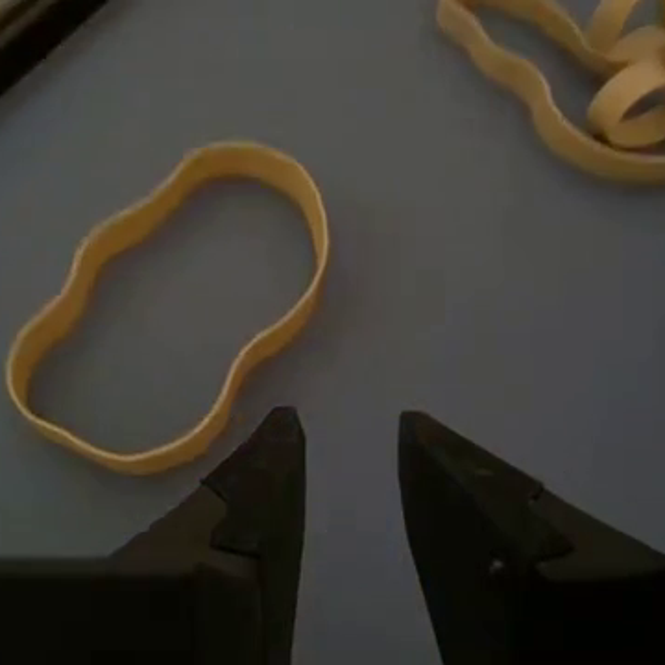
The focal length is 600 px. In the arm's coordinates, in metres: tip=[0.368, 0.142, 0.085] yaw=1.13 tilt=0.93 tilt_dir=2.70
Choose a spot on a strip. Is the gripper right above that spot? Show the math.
Strip: pixel (220, 159)
Spot straight below the gripper: (335, 558)
Gap right in the image ≈ -0.043 m
Gap up in the image ≈ 0.154 m
Image right, in the arm's axes = (cos(yaw), sin(yaw)) = (cos(1.13), sin(1.13)) = (0.427, 0.904)
Image up, in the arm's axes = (-sin(yaw), cos(yaw)) = (-0.904, 0.427)
Move = gap right × image right + gap up × image up = -0.043 × (0.427, 0.904) + 0.154 × (-0.904, 0.427) = (-0.158, 0.027) m
New position = tip + move = (0.368, 0.142) + (-0.158, 0.027) = (0.210, 0.169) m
Length of the move = √((-0.158)² + 0.027²) = 0.160 m
Lined up (within 0.02 m)? 0.160 ≥ 0.02, so no
